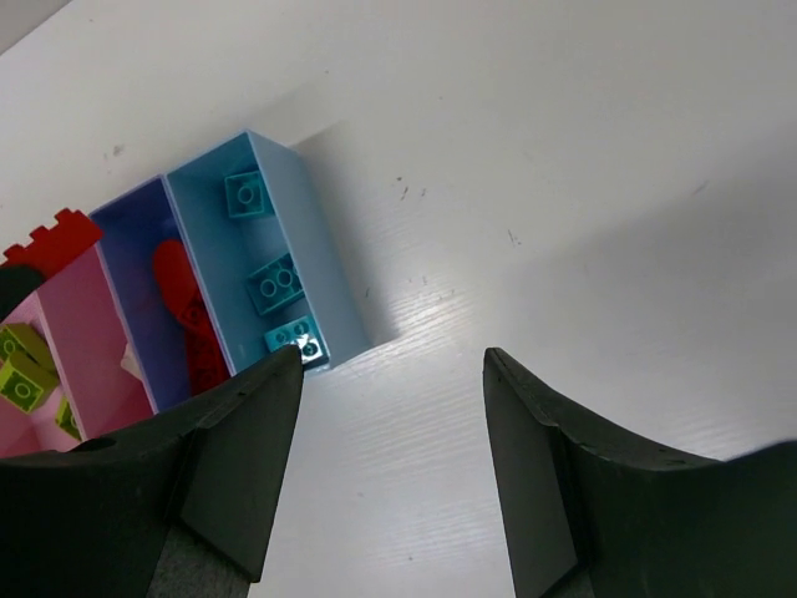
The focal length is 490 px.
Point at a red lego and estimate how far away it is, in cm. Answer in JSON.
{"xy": [56, 246], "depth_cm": 27.4}
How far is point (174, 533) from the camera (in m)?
0.072
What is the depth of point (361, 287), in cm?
37.8
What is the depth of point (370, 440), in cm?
38.3
